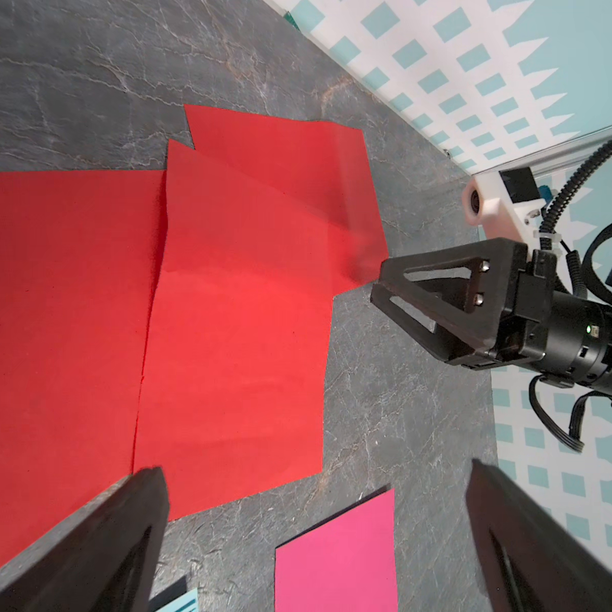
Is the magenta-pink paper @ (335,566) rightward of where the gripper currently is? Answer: yes
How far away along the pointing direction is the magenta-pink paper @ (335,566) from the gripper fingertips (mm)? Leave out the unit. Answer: 93
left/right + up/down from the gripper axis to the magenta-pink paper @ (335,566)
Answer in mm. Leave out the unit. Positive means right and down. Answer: (20, 220)
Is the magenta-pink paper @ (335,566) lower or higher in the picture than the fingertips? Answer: lower
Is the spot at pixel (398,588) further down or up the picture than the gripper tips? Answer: down
